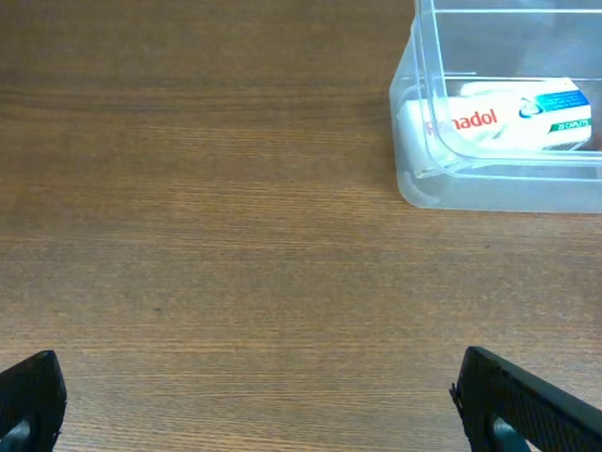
Guess how far the point at 394,240 is from the lens. (in mm)
Answer:
298
the depth at the point at 107,112? (in mm)
Answer:
310
Compute the norm of the vector from the point at 394,240 to the point at 107,112. (in mm)
Answer:
242
Give me the range from the camera to the point at 499,288. (in mm)
Answer:
294
From this vantage point, how far off is the point at 264,397? (in mm)
Answer:
258
Say how far the point at 264,397 is from the point at 563,327. (in mm)
Answer:
207
